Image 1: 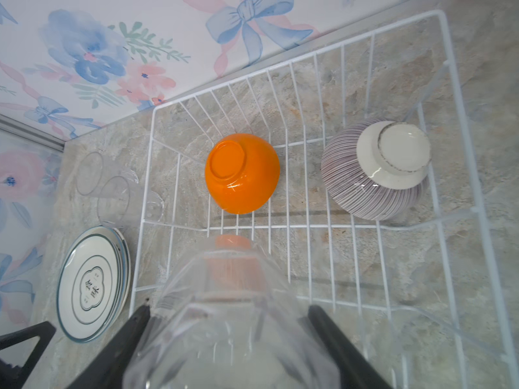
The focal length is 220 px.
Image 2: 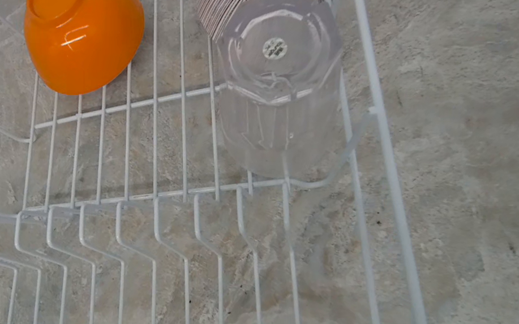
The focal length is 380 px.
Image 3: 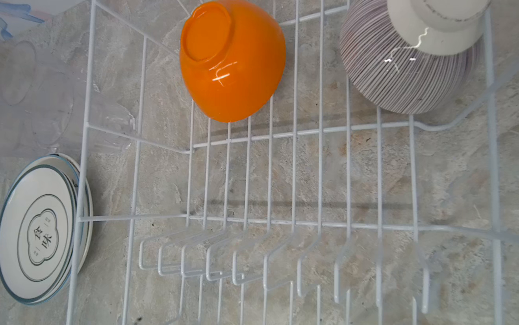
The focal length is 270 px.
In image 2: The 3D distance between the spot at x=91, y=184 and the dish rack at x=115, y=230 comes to 5.1 cm.
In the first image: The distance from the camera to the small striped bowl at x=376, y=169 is 23.1 cm.
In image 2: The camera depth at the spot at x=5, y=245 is 31.7 cm.
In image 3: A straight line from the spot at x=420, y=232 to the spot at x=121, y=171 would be 38.4 cm long.
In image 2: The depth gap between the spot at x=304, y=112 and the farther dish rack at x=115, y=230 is 8.5 cm.
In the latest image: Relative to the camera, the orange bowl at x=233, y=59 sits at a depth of 24.9 cm.
